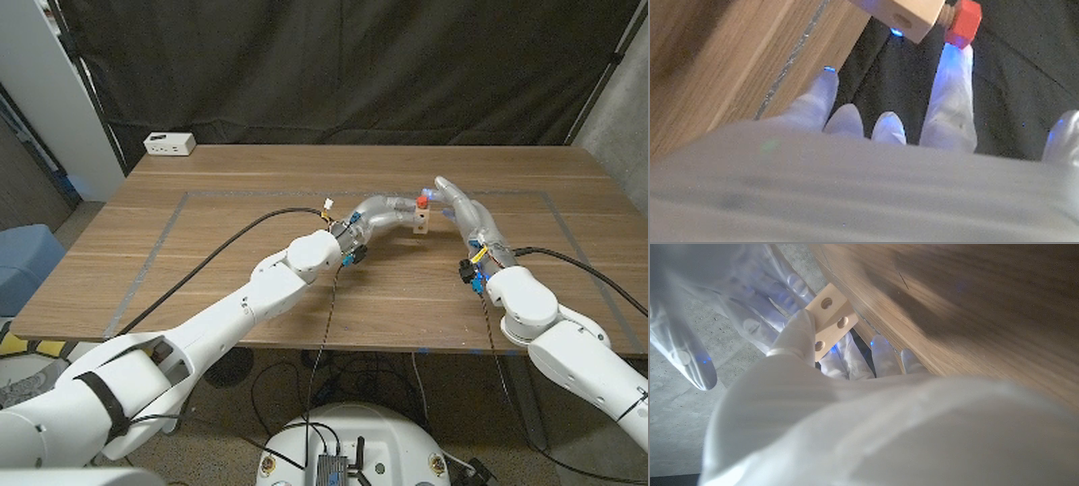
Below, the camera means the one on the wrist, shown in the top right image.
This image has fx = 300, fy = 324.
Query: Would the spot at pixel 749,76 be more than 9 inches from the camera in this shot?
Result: yes
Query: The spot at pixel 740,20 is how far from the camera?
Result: 0.256 meters
